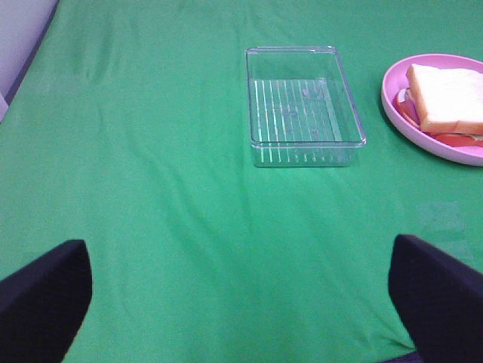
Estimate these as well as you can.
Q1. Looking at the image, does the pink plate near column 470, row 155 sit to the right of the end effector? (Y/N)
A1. Y

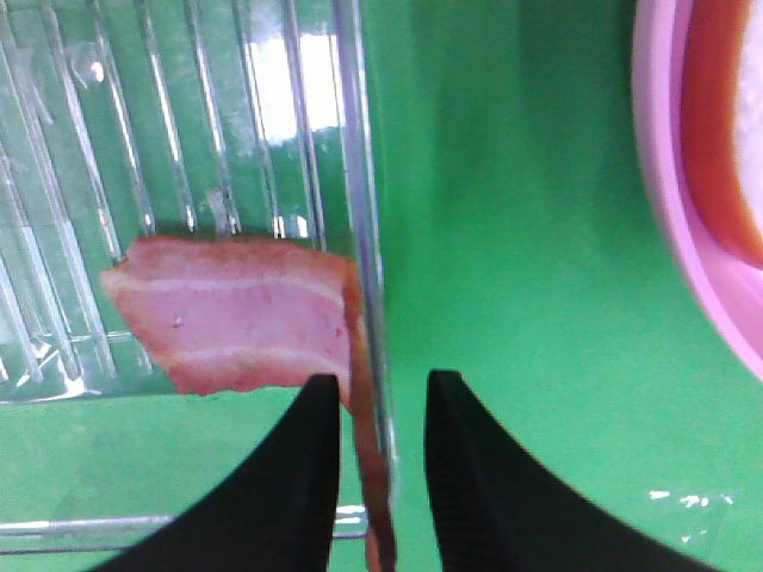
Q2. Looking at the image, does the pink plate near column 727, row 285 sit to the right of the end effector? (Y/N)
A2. Y

